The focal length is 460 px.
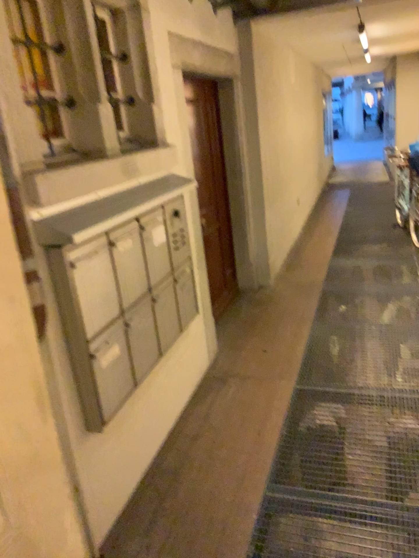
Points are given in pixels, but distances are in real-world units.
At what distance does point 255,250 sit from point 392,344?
67.8 inches

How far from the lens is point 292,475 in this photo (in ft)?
7.85

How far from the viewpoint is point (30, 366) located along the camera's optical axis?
143cm

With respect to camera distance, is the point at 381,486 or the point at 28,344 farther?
the point at 381,486

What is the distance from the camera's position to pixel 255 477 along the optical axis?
2.37 m

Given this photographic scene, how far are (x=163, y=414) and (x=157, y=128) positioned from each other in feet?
5.50

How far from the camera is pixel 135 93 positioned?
2.55 metres

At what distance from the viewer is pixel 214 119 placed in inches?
166

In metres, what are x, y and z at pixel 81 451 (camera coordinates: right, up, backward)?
(-0.55, -0.78, -2.02)

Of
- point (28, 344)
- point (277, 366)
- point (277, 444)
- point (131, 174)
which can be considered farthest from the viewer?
point (277, 366)

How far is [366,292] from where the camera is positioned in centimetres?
450

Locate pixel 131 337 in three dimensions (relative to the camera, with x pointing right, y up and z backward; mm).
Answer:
(-368, -309, -2203)

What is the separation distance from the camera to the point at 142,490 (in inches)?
92.6

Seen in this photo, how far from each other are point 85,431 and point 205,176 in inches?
106

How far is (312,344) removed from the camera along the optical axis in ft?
12.1

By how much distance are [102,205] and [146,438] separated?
1.26 metres

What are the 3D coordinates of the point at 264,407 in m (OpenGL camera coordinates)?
(0.35, -0.86, -2.96)

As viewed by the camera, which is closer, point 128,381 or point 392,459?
point 128,381

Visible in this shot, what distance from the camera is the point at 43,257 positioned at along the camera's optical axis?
5.24 feet

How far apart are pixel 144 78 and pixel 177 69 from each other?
460mm

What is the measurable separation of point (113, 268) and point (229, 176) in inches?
111

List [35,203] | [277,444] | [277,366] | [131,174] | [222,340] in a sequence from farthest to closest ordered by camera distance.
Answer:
[222,340]
[277,366]
[277,444]
[131,174]
[35,203]

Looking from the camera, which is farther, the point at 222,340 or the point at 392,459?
the point at 222,340
